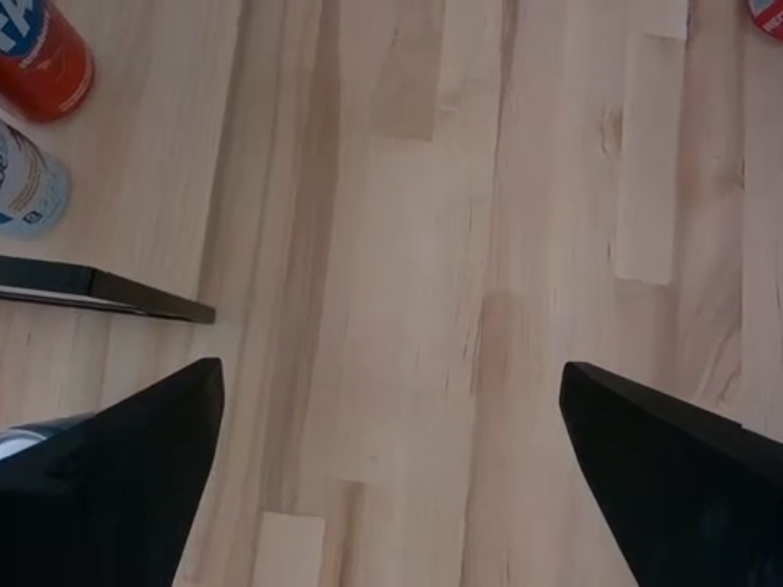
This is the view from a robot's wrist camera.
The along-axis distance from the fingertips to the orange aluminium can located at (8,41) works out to 19.2 centimeters.
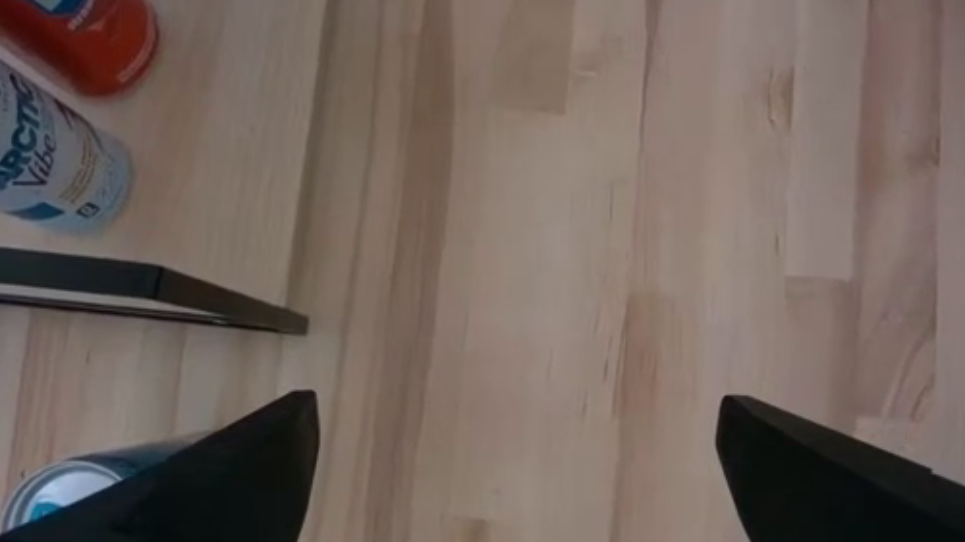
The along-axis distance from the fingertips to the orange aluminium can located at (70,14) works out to 20.0 centimeters.
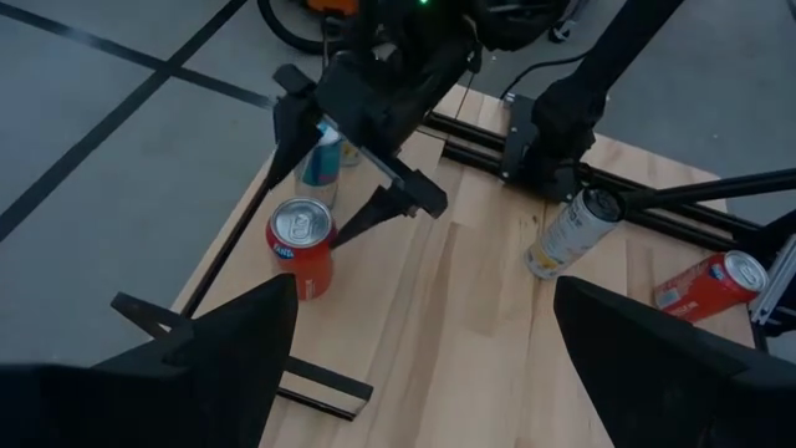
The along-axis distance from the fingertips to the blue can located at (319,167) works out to 33.4 centimeters.
